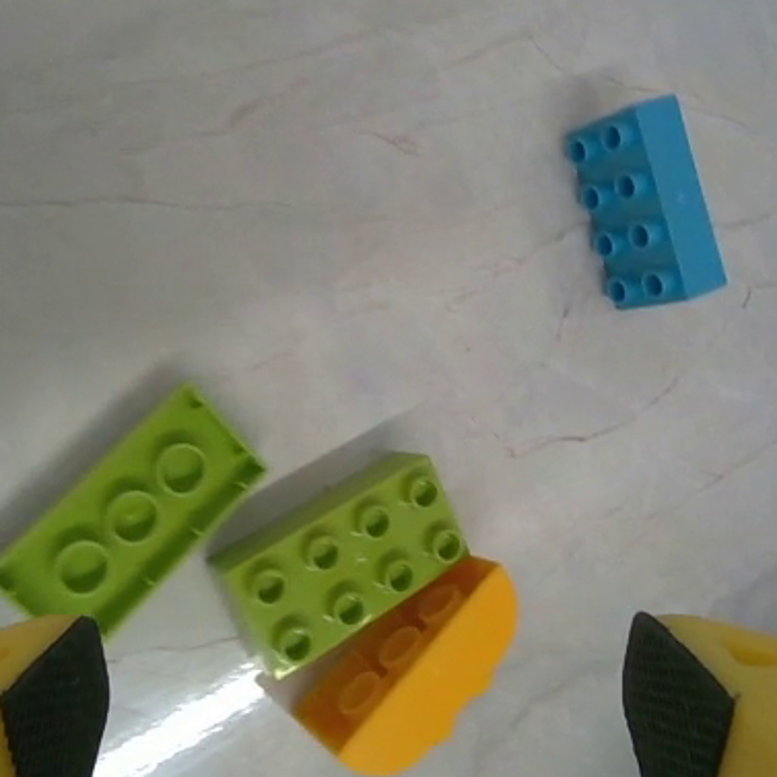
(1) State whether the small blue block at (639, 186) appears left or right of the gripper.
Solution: Right.
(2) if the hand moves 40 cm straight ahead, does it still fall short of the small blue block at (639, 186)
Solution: No.
